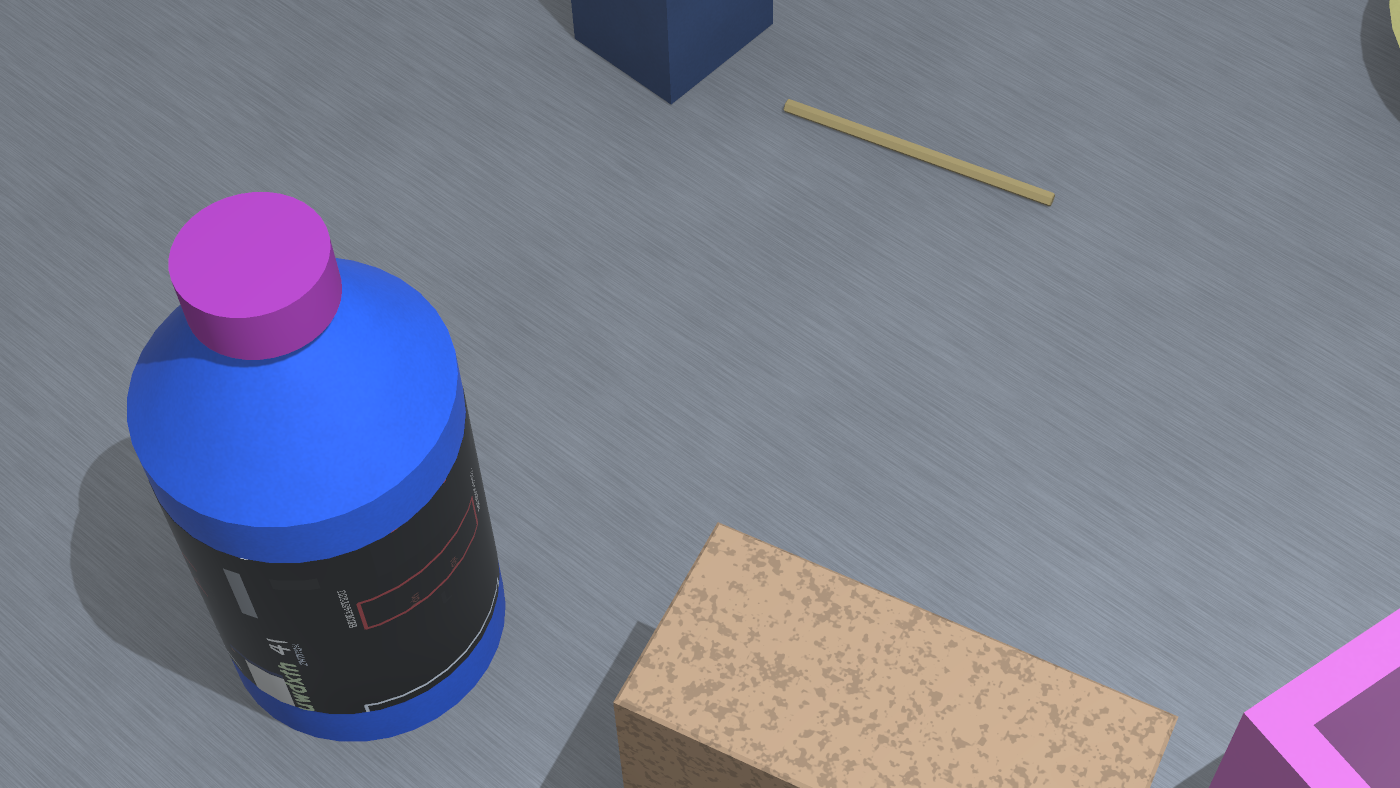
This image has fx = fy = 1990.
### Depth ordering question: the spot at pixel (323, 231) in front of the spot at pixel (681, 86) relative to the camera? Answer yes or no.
Yes

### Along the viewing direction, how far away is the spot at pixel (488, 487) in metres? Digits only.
0.506

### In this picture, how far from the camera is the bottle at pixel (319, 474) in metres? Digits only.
0.384

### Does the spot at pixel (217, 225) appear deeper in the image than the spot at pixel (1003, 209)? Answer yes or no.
No

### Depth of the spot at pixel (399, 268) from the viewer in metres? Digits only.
0.547

